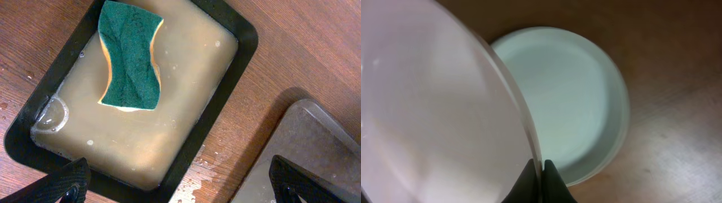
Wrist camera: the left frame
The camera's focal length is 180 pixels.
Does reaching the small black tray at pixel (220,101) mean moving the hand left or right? Right
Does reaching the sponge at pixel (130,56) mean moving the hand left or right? Left
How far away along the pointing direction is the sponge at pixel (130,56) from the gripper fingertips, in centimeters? 13.6 cm
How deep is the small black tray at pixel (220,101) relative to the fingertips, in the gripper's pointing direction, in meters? 0.150 m
